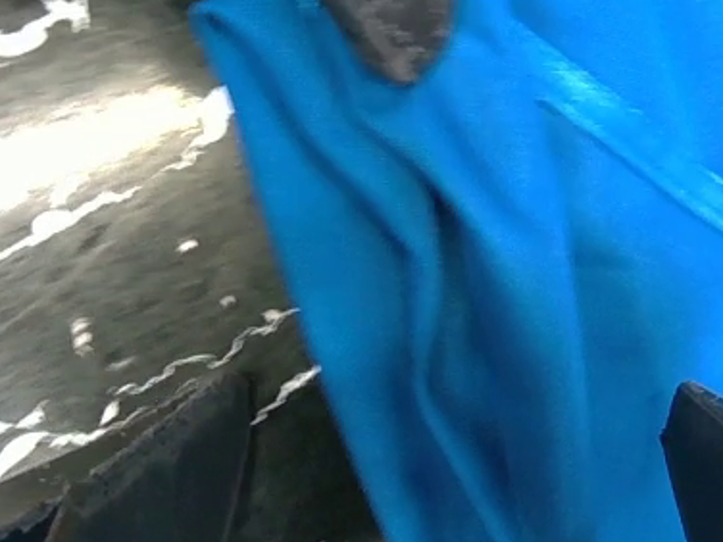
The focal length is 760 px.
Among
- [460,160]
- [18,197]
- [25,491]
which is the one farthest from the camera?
[18,197]

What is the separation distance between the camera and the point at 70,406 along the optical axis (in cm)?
15.3

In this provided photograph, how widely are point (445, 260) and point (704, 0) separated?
0.094m

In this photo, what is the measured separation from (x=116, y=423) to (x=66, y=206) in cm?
4.4

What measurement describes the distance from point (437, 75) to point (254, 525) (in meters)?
0.097

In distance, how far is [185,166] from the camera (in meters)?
0.158

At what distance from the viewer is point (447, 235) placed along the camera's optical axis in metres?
0.146

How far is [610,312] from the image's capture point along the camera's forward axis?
0.545 ft

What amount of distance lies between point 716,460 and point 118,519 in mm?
88

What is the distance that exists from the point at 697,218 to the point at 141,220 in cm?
12.3

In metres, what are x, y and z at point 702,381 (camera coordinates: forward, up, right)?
(0.170, -0.026, 0.081)

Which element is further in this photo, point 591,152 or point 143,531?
point 591,152

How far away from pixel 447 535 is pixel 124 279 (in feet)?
0.279

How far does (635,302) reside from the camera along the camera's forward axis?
6.57 inches

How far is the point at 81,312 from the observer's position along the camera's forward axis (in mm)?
154

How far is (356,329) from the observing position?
0.158m

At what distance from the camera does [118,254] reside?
15.6cm

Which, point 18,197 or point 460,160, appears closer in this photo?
point 460,160

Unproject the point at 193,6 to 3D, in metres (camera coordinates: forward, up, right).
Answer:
(0.159, 0.053, -0.033)

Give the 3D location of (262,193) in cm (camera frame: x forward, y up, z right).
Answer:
(15.7, 1.6, -2.0)

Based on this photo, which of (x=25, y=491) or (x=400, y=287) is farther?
(x=400, y=287)

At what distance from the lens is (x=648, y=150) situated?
0.168 m

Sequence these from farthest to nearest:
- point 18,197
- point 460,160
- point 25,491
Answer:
point 18,197, point 460,160, point 25,491
